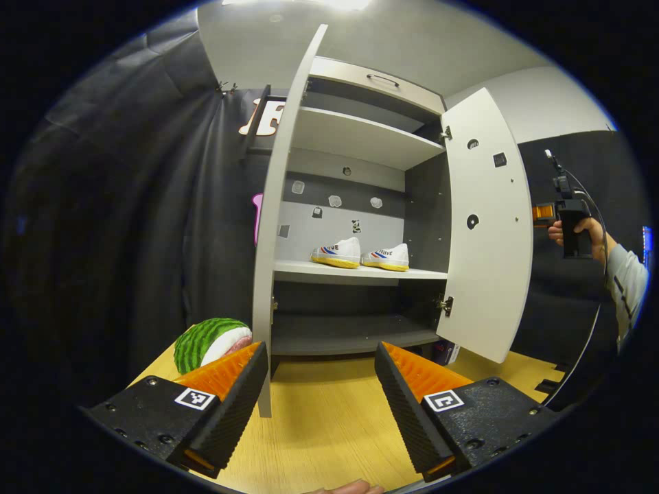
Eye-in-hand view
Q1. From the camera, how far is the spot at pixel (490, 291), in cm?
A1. Roughly 37.2cm from the viewpoint.

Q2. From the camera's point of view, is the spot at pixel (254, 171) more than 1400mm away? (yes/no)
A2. no

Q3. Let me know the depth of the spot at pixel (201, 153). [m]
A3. Roughly 0.775m.

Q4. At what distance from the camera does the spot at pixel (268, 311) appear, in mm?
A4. 167mm.

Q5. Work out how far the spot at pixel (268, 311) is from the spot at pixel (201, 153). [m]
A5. My estimate is 0.963m.

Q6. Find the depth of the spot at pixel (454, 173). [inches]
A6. Roughly 20.7in from the viewpoint.

